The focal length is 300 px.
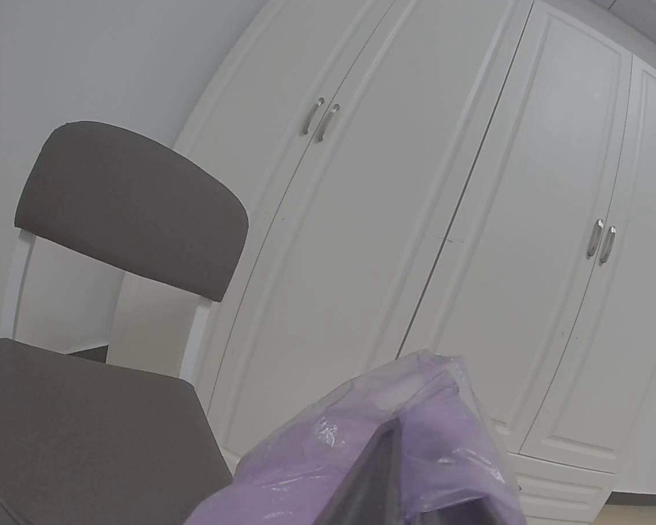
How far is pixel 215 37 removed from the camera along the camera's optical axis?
811 millimetres

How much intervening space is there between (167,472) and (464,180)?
0.767 meters

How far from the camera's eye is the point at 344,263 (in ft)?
2.285

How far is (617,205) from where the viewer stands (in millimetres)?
547

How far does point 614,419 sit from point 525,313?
1.478ft

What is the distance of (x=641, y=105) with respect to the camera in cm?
52.8

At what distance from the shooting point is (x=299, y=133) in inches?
29.24

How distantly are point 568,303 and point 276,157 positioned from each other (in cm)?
82.4

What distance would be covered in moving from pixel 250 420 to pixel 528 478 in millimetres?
751

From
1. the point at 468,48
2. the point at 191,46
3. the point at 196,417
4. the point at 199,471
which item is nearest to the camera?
the point at 199,471

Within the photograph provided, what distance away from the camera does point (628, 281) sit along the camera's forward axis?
1.735 ft

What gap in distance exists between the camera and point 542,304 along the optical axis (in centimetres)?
58.7

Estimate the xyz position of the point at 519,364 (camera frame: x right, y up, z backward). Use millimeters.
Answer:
(448, -250, -591)

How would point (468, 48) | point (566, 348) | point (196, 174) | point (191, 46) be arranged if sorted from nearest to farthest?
1. point (196, 174)
2. point (566, 348)
3. point (468, 48)
4. point (191, 46)

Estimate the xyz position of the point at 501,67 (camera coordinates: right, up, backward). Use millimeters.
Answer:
(444, 551, -639)

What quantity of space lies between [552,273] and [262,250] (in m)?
0.715

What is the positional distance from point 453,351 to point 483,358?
0.077 meters

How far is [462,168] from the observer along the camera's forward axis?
0.649 m

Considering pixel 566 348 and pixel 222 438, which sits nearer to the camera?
pixel 566 348

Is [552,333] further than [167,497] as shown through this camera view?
Yes

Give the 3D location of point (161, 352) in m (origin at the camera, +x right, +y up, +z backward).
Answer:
(-0.472, -0.241, -0.793)

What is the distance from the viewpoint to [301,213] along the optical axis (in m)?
0.727

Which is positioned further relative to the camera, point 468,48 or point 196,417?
point 468,48
